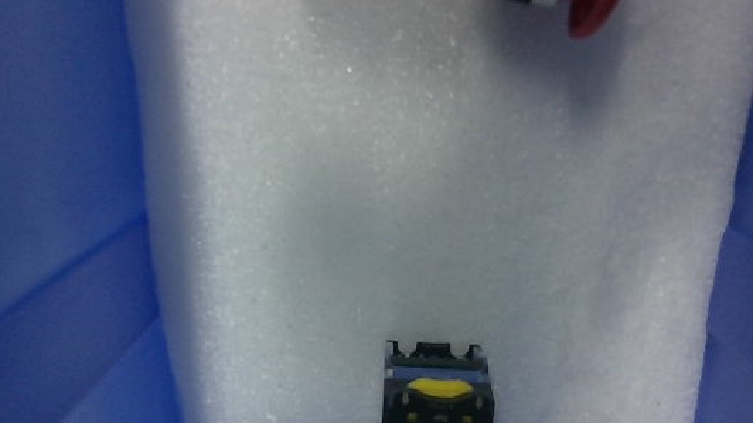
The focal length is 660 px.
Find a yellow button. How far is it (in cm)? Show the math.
Pixel: (429, 386)
Edges: (408, 386), (473, 390)
Span in pixels = √((473 - 408)² + (390 - 386)²) = 65 px
Physical span ≈ 1.7 cm
Depth = focal length × physical span / span in pixels = 660 × 1.7 / 65 = 17.3 cm
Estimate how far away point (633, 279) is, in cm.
19.5
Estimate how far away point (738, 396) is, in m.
0.184
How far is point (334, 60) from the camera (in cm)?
17.7
